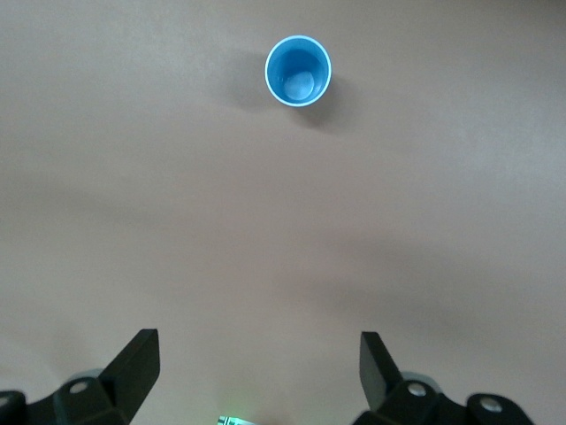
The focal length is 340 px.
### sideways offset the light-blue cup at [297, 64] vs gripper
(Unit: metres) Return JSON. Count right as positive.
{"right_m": 0.031}

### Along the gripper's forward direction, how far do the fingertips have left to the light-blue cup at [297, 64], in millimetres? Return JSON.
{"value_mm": 328}

